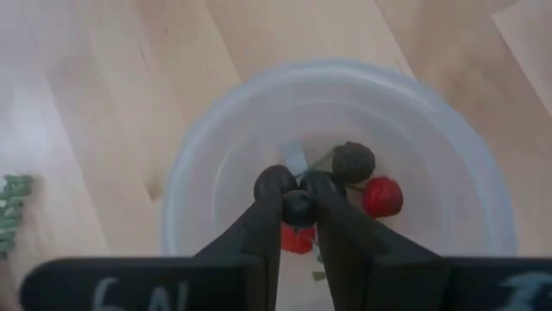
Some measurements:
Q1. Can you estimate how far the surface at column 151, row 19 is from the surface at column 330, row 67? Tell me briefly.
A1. I'd say 134 mm.

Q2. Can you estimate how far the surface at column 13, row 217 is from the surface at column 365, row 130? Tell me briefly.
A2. I'd say 274 mm.

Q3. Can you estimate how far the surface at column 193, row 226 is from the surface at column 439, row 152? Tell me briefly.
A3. I'd say 156 mm.

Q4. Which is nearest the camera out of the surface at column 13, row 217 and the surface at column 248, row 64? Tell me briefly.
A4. The surface at column 248, row 64 is closest.

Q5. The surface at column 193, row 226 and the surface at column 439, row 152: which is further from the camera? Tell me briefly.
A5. The surface at column 193, row 226 sits farther back.

